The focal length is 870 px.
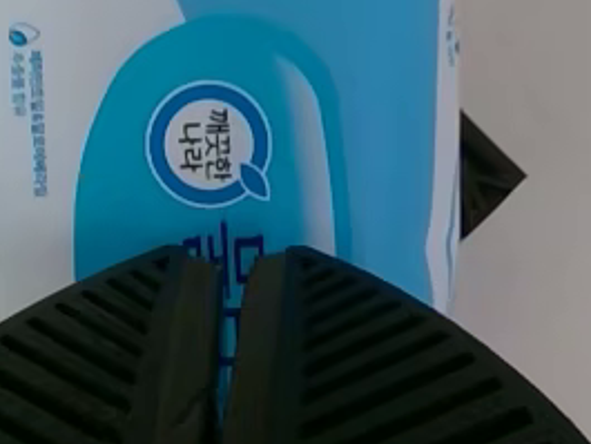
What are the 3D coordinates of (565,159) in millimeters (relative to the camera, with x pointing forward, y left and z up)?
(182, -57, 13)

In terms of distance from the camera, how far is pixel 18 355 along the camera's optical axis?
0.327ft

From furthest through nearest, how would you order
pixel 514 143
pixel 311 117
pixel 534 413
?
pixel 514 143 > pixel 311 117 > pixel 534 413

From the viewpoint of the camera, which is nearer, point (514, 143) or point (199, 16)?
point (199, 16)

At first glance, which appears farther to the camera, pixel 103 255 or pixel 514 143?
pixel 514 143

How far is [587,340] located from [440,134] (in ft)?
0.24

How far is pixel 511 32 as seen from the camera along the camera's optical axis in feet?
0.59

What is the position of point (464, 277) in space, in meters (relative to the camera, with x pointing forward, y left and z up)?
(0.186, -0.036, -0.012)

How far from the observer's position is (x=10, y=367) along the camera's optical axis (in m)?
0.10

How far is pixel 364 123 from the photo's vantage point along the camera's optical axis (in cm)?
13.3

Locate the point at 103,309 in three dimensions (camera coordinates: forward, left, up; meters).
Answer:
(0.112, 0.025, -0.011)

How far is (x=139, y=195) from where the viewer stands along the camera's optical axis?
5.31 inches

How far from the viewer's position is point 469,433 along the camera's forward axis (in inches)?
3.42

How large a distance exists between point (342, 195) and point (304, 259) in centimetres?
1.6

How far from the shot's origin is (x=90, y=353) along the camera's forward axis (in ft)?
0.34

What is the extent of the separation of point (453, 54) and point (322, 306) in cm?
5.4

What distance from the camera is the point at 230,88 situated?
0.435 ft

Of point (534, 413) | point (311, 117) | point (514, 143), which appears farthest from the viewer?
point (514, 143)

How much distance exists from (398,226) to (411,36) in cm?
3.0

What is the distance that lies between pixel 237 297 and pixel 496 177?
7.5cm

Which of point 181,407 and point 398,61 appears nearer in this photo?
point 181,407

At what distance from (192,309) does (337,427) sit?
0.03m

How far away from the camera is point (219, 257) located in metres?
0.13
